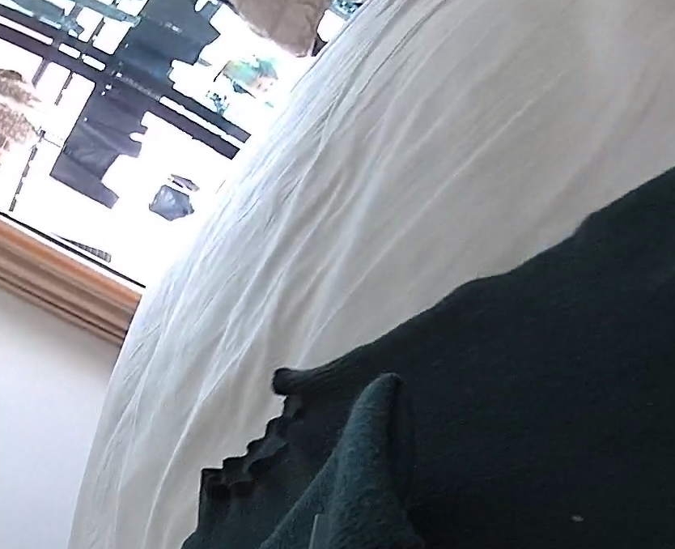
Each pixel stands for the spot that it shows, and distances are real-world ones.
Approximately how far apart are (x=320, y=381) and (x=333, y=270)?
99 mm

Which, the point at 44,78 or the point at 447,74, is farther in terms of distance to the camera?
the point at 44,78

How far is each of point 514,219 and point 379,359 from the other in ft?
0.270

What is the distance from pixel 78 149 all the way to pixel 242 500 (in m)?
3.128

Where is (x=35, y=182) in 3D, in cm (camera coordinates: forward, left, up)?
(276.2, 191.4, 70.4)

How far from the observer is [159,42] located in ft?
7.652

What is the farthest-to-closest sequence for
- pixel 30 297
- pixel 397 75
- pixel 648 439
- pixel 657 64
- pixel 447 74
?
pixel 30 297 → pixel 397 75 → pixel 447 74 → pixel 657 64 → pixel 648 439

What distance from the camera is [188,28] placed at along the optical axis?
233.6cm

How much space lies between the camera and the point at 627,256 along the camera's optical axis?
0.137 meters

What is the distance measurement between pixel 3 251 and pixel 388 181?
2.428m

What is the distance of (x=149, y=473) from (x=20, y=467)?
1470 millimetres

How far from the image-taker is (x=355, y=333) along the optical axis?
0.804 feet

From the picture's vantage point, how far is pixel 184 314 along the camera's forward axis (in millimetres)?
655

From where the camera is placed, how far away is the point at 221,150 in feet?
7.956

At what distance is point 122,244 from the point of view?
3083 mm

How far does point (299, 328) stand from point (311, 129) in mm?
419

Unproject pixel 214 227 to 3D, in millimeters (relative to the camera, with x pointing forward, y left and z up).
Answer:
(859, 213, 89)

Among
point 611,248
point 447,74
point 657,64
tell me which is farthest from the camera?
point 447,74

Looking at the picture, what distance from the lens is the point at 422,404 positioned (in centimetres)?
17.2

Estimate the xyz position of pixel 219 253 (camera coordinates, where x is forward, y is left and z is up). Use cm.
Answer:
(69.1, 16.4, 3.4)

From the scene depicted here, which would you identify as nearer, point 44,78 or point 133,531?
point 133,531

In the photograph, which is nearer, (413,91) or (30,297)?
(413,91)

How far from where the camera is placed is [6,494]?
1.298 metres
